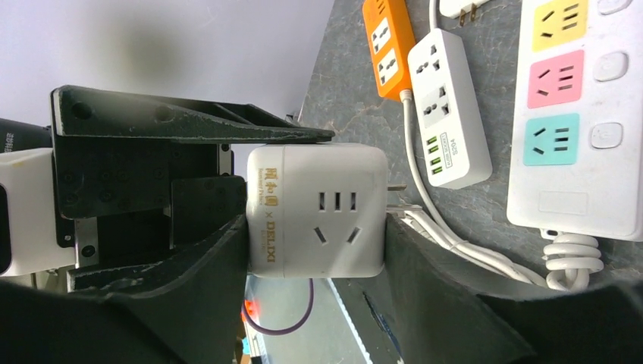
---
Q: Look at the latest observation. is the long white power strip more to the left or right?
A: right
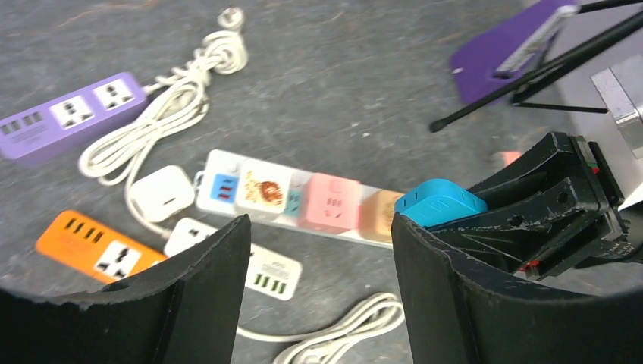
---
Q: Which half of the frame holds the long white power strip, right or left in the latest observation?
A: left
